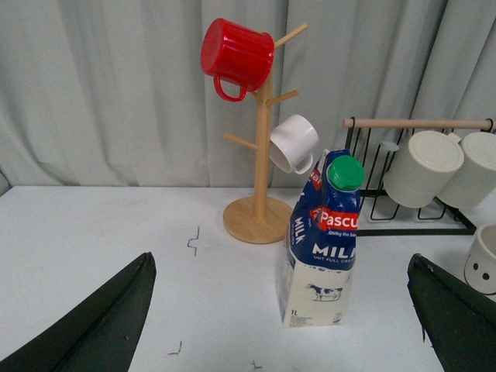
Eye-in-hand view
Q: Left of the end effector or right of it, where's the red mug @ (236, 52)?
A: left
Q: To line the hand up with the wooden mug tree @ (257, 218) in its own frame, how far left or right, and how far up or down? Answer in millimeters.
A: 8 right, then 234 down
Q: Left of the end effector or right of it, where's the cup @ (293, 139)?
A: right
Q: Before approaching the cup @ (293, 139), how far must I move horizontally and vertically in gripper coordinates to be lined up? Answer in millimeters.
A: 59 right, then 95 down
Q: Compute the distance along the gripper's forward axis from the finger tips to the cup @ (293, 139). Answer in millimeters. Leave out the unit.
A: 363
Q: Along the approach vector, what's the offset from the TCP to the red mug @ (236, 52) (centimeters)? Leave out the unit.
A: 30.8
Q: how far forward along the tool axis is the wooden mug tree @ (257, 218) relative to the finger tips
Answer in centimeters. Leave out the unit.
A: 35.3
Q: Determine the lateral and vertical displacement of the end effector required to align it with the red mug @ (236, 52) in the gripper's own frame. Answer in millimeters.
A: 21 left, then 30 up
